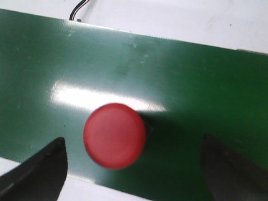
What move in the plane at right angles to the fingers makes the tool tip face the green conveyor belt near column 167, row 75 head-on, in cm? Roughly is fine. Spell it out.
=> three centimetres right, two centimetres up
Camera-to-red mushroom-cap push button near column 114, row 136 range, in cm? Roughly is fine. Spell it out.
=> twelve centimetres
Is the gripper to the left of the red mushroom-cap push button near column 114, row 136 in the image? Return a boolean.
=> false
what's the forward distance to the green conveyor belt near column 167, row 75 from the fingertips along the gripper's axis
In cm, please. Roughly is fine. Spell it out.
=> nine centimetres
